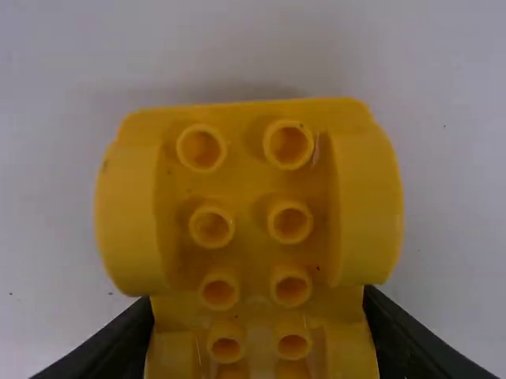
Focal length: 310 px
How far do the fingertips need to slide left or right to match up with the yellow block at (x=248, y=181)? Answer in a sentence.
Taken left-right from the claw, the yellow block is located 0.3 cm to the left.
up/down in my cam frame to face the yellow block
Answer in a sentence.
In the wrist camera frame, the gripper points at the yellow block by going up.
